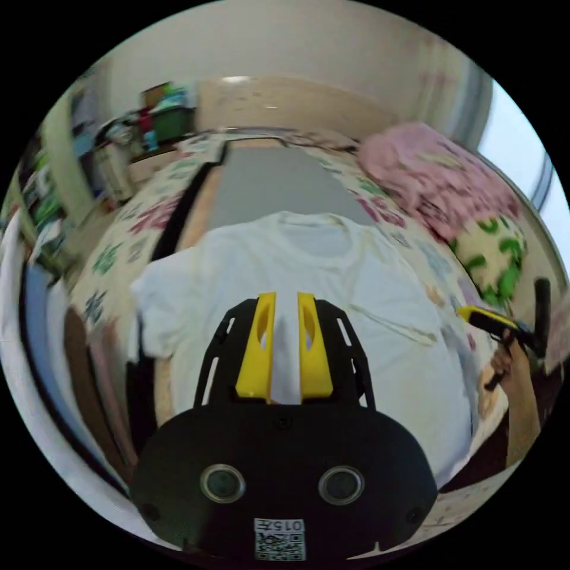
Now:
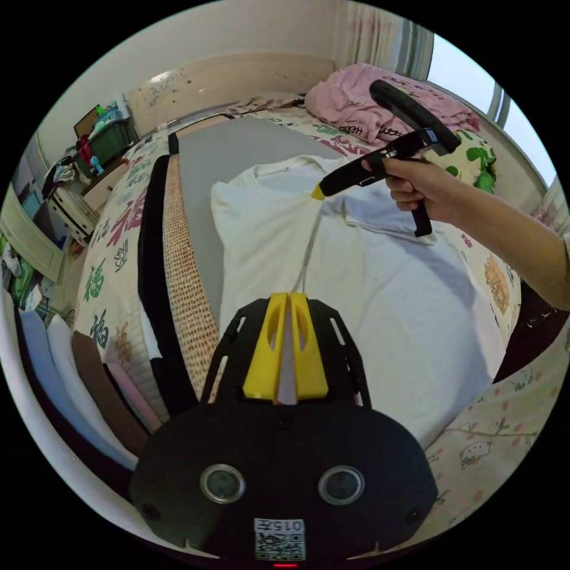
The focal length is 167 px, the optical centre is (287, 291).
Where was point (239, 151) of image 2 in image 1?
[279, 188]
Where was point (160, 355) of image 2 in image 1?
[135, 362]
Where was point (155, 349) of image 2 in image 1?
[134, 354]
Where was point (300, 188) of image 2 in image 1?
[318, 251]
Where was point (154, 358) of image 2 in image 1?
[130, 362]
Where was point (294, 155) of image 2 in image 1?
[326, 211]
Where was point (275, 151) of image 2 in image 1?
[312, 200]
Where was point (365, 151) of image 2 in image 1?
[400, 221]
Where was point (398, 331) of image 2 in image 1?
hidden
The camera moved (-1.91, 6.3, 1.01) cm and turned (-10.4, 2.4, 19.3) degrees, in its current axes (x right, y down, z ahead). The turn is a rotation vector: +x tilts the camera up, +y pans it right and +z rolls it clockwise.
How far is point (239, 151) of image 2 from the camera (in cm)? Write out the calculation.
Same point in image 1: (279, 188)
Lens distortion: too large to triangulate
Estimated depth ≈ 45.5 cm
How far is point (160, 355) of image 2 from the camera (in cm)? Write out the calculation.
Same point in image 1: (135, 362)
Lens distortion: too large to triangulate
Estimated depth ≈ 20.9 cm
